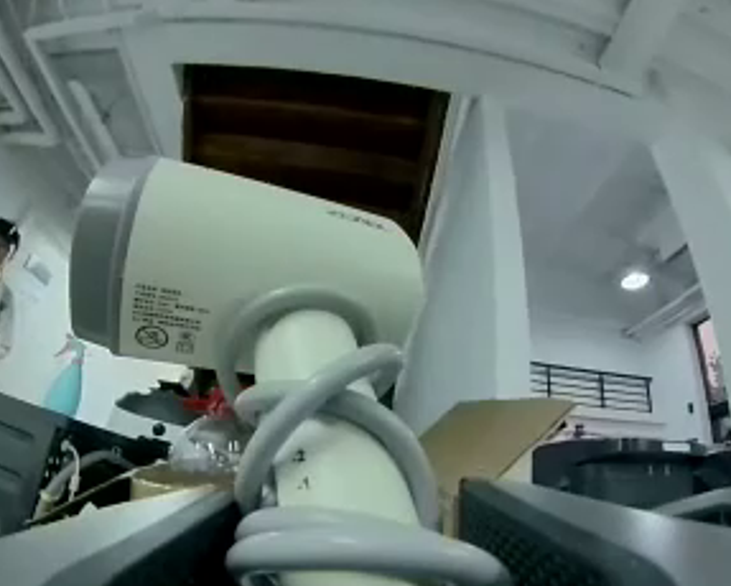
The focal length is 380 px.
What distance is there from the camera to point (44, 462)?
0.638m

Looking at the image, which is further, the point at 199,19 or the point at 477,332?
the point at 199,19

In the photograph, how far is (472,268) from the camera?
1304mm

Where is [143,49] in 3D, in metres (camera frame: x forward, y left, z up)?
(1.408, 0.986, 1.100)

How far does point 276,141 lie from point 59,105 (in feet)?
3.953

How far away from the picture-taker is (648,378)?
536.1cm

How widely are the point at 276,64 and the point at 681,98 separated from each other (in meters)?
1.827

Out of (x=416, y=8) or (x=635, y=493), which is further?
(x=416, y=8)

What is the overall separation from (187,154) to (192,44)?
55.7 centimetres

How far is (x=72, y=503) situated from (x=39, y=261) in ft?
8.402

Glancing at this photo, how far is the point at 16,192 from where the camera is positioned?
6.303 ft

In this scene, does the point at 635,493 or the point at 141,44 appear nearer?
the point at 635,493

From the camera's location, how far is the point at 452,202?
1804 mm

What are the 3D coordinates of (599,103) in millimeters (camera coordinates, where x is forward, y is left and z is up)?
(1393, -991, 802)

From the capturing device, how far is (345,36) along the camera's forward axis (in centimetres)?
134.5

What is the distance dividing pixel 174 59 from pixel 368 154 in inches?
40.17

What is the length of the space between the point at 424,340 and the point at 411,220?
2.056ft

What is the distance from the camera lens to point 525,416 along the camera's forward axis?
67.8 centimetres

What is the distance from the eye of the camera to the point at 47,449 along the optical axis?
0.649 metres

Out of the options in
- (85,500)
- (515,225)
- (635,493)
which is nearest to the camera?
(85,500)

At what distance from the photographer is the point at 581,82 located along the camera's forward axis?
4.392 feet

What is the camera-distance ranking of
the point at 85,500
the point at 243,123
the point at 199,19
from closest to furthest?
1. the point at 85,500
2. the point at 199,19
3. the point at 243,123

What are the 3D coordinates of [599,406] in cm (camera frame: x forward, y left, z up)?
(527.2, -360.0, -172.9)
